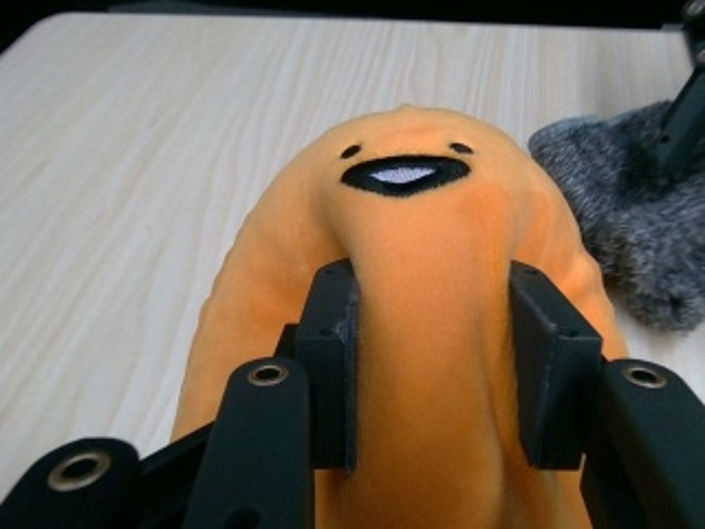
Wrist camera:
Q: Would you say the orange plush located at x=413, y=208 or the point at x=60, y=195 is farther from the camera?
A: The point at x=60, y=195.
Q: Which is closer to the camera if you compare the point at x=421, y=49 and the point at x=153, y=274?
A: The point at x=153, y=274.
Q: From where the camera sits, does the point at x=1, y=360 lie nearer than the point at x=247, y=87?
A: Yes.
